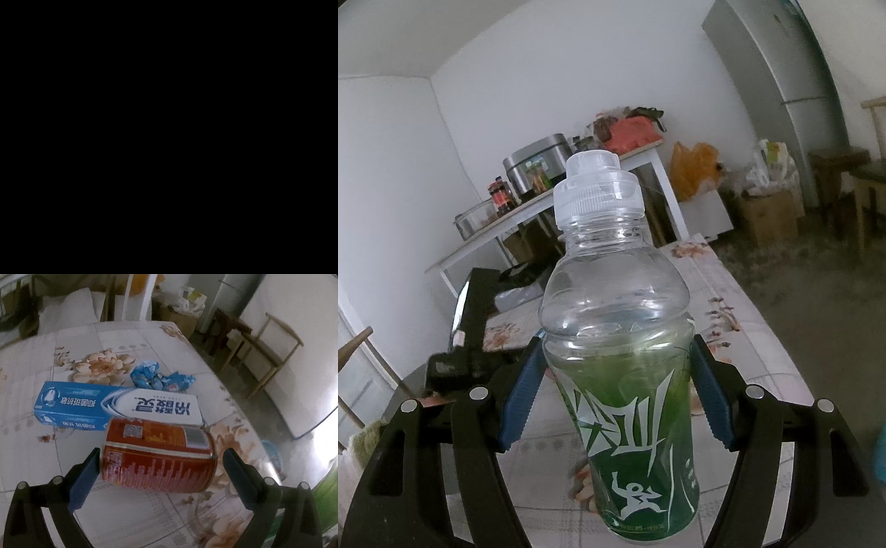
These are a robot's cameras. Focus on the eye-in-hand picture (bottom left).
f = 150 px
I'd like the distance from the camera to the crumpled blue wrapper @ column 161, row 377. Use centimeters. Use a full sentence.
The crumpled blue wrapper @ column 161, row 377 has a depth from the camera of 19.7 cm.
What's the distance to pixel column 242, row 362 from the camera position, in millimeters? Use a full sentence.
From the lens, pixel column 242, row 362 is about 1300 mm away.
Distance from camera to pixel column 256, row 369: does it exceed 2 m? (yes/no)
no
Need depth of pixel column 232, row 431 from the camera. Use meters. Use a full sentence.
Pixel column 232, row 431 lies at roughly 0.208 m from the camera.
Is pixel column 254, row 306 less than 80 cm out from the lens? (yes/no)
no
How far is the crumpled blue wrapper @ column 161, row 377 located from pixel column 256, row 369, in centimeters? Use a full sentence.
In the real scene, the crumpled blue wrapper @ column 161, row 377 and pixel column 256, row 369 are separated by 145.3 cm, point to point.
